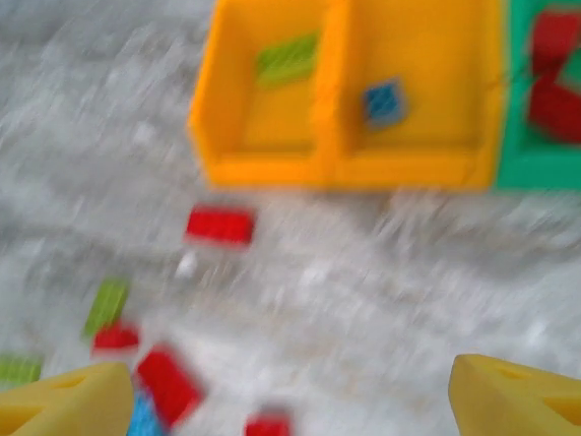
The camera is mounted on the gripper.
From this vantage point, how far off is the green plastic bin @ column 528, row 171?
27.4 centimeters

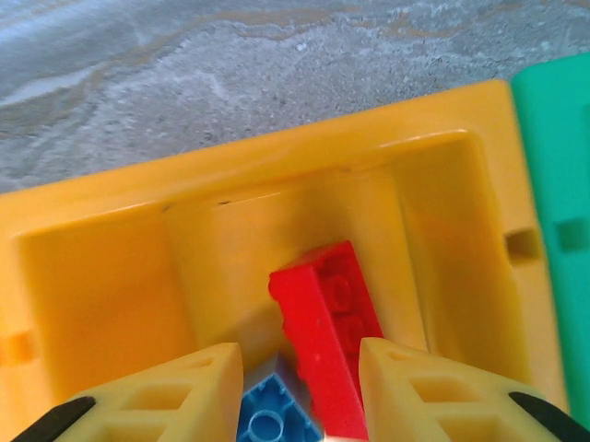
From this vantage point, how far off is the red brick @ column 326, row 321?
12.0 centimeters

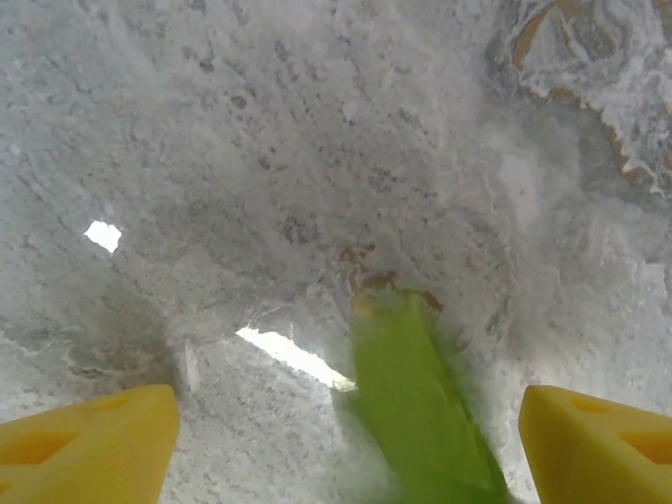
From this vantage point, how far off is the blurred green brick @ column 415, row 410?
10.4 centimeters

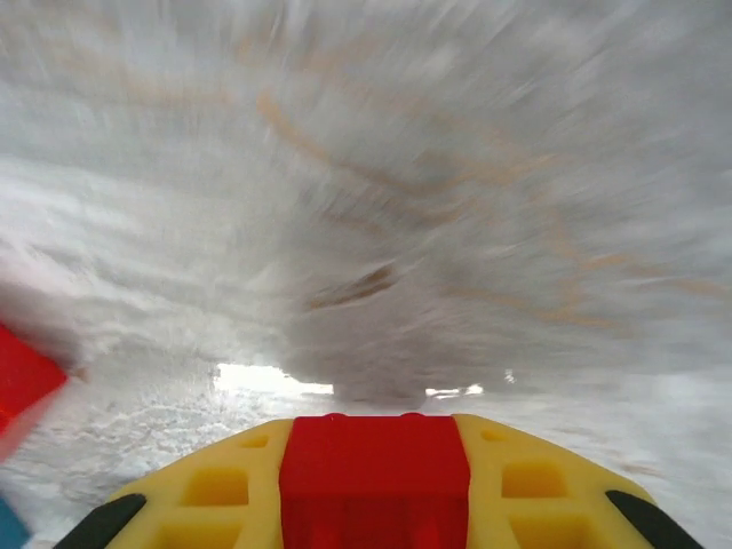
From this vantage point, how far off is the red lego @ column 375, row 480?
7.0 centimeters

